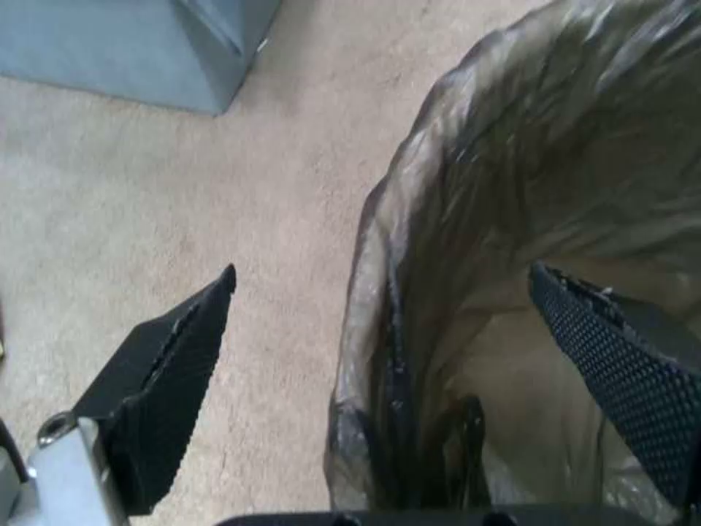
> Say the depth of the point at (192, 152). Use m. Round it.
0.49 meters
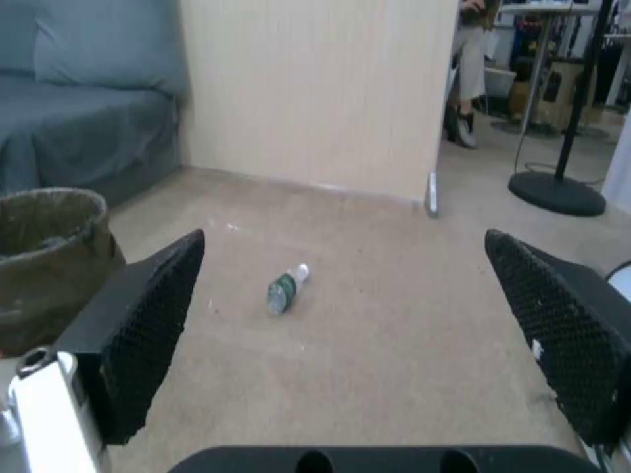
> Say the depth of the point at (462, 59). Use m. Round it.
2.26 meters
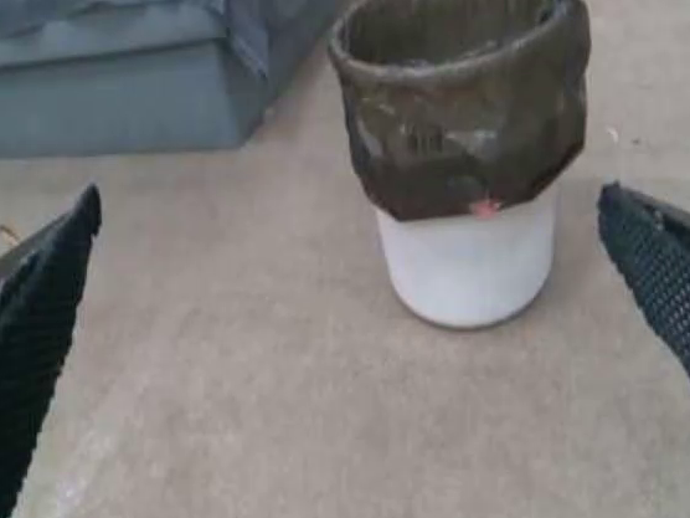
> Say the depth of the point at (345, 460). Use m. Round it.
0.62 meters
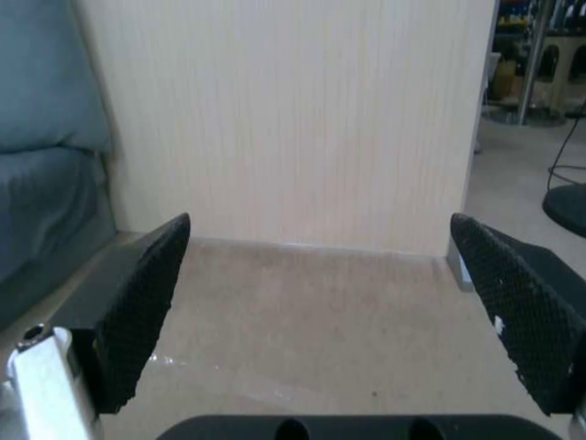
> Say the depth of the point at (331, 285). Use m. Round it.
0.89 meters
